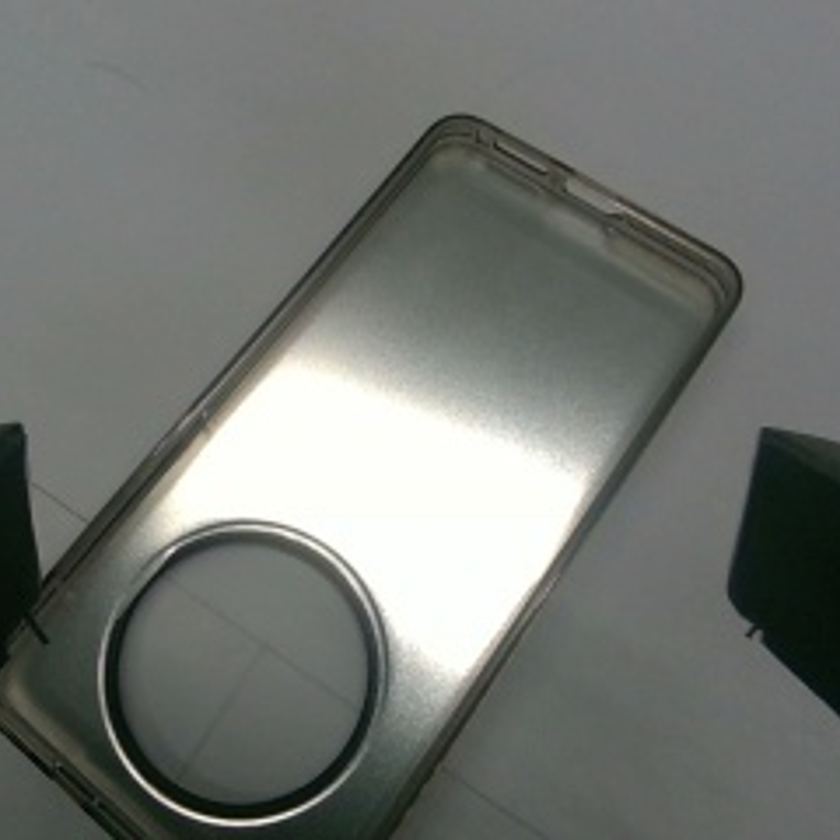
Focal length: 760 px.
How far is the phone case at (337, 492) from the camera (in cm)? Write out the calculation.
Real size ≈ 8.4 cm
Edge pixels: (196, 401), (531, 618)
Apparent size = √((531 - 196)² + (618 - 401)²) = 399 px
Depth = focal length × real size / apparent size = 760 × 8.4 / 399 = 16.0 cm
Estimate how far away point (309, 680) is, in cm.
15.2
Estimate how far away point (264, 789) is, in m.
0.146
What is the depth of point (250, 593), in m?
0.158
